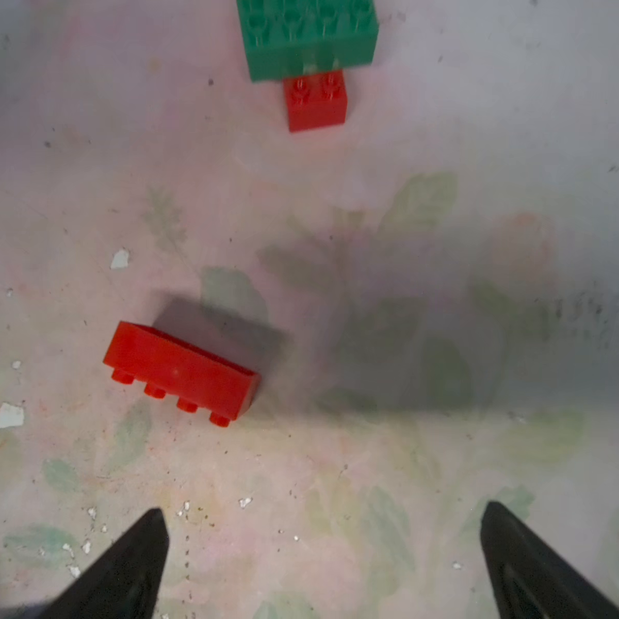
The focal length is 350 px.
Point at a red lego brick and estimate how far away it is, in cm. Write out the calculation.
Pixel: (147, 355)
Opposite edges: (110, 343), (249, 404)
Span in pixels = √((249 - 110)² + (404 - 343)²) = 152 px
Physical span ≈ 6.5 cm
Distance from the camera = focal length × physical span / span in pixels = 350 × 6.5 / 152 = 15.0 cm
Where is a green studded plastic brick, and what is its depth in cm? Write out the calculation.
Pixel: (302, 37)
Opposite edges: (243, 40), (376, 40)
Span in pixels = 376 - 243 = 133 px
Physical span ≈ 6.3 cm
Distance from the camera = focal length × physical span / span in pixels = 350 × 6.3 / 133 = 16.6 cm
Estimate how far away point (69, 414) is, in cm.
17.9
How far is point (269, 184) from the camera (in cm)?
19.3
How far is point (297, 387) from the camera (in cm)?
18.4
